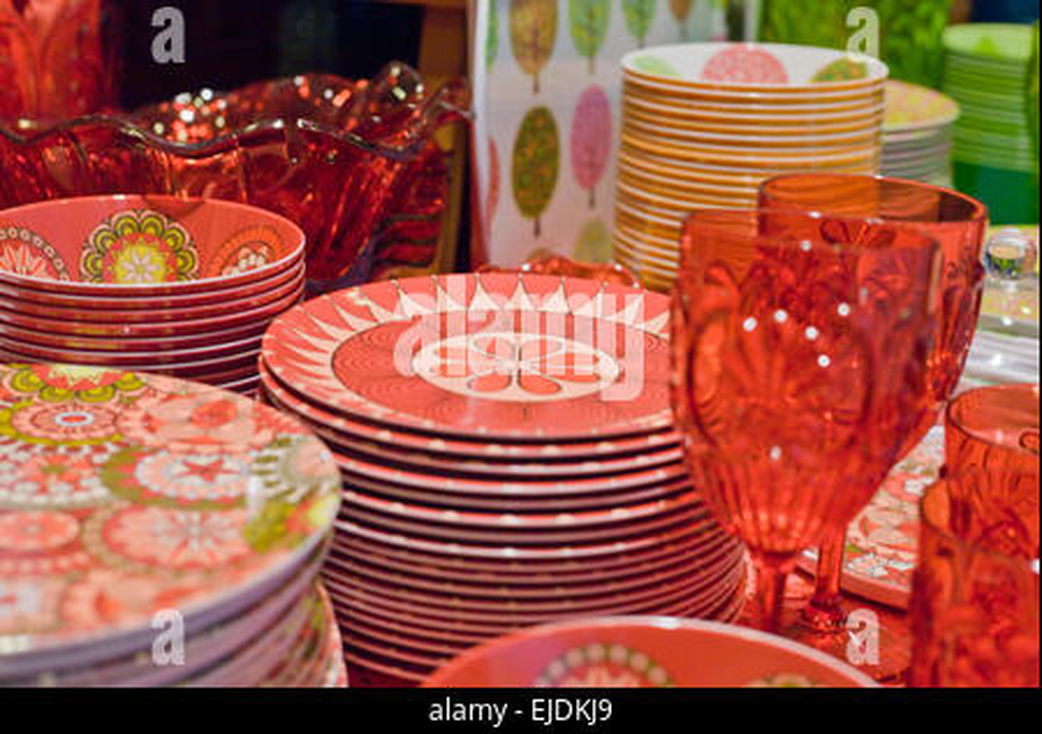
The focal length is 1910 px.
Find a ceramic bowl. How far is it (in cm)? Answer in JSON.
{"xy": [647, 656], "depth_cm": 70.7}
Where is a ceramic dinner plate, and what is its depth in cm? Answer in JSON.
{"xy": [482, 357], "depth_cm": 87.6}
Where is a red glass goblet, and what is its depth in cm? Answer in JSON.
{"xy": [955, 295], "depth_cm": 82.8}
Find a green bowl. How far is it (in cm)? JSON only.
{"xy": [989, 40], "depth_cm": 189.4}
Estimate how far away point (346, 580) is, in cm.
78.3
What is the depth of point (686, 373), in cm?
74.5
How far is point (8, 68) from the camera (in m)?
1.13
